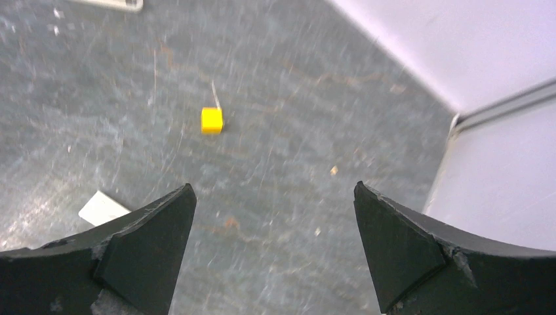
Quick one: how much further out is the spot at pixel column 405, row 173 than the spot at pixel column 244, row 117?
7.3 centimetres.
